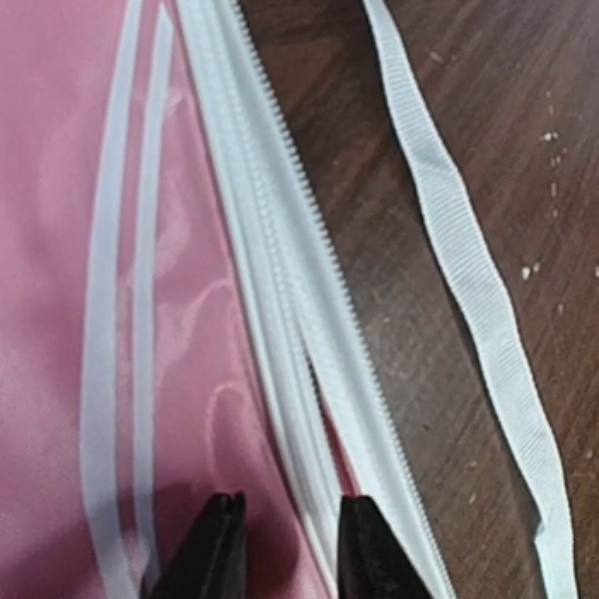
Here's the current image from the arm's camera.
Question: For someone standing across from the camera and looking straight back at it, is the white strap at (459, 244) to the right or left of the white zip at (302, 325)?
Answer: left

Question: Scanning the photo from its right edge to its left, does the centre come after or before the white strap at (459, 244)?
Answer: after

